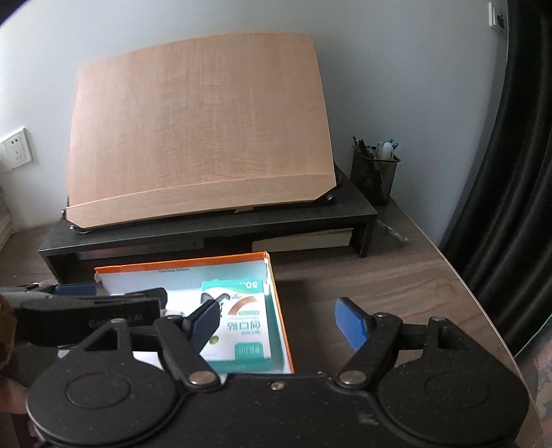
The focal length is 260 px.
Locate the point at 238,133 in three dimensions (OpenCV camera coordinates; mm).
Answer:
(-52, -140, 310)

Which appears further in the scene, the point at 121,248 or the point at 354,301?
the point at 121,248

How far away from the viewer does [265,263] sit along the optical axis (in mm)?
299

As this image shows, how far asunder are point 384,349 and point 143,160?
13.34 inches

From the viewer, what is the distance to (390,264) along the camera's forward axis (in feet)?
1.146

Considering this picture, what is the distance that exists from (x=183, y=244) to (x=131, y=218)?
0.095m

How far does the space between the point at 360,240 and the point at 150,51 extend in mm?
429

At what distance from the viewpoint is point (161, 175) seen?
301mm

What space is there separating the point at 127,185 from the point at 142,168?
3.1cm

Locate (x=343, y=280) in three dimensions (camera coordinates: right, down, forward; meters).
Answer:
(0.085, 0.051, 0.328)

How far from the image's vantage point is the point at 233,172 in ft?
1.030

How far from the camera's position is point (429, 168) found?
53.6 centimetres

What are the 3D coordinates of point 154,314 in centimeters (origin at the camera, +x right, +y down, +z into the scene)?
(-7.5, 4.4, 13.8)

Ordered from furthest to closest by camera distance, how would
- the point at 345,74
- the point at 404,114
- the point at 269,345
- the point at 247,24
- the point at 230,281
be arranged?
1. the point at 404,114
2. the point at 345,74
3. the point at 247,24
4. the point at 230,281
5. the point at 269,345

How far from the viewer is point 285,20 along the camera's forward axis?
30.9 cm

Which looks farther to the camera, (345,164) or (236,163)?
(345,164)

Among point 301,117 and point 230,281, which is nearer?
point 230,281

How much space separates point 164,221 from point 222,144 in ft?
0.400

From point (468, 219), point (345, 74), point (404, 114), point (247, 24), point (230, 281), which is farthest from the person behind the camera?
point (468, 219)

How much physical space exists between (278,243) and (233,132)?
16.1cm

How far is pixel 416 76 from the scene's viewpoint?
391mm

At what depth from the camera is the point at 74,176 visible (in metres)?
0.280

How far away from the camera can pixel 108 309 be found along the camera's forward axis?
0.387 ft
